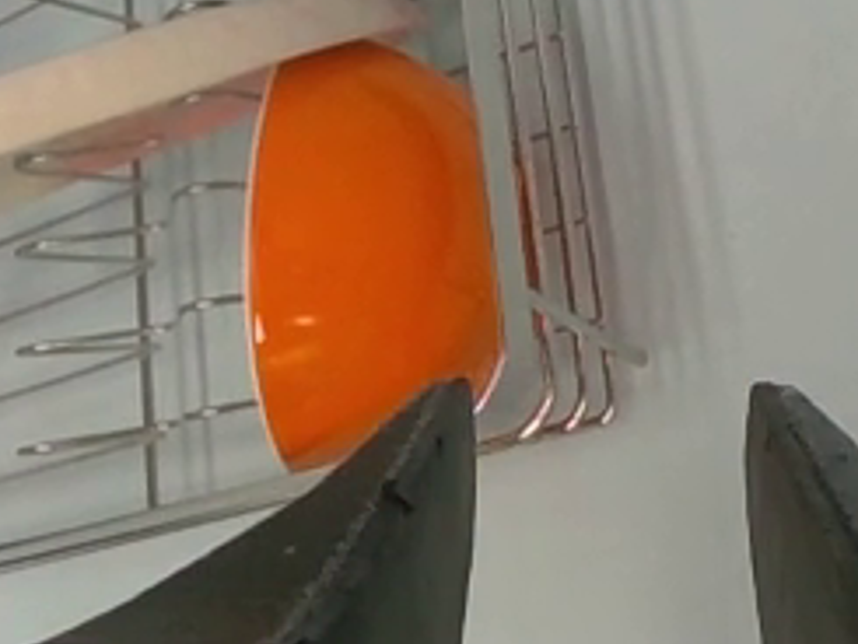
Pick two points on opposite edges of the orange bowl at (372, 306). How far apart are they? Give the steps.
Physical span ~ 5.4 cm
Edges: (247, 265), (487, 236)
Span in pixels = sqrt((487 - 247)**2 + (265 - 236)**2) = 242 px
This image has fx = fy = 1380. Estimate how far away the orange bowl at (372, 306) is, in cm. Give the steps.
Depth = focal length * physical span / span in pixels = 1380 * 5.4 / 242 = 30.8 cm
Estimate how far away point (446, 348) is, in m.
0.311
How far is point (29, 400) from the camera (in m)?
0.510
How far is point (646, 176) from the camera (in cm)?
40.8
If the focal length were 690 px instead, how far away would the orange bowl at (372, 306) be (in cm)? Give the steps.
Depth = focal length * physical span / span in pixels = 690 * 5.4 / 242 = 15.4 cm
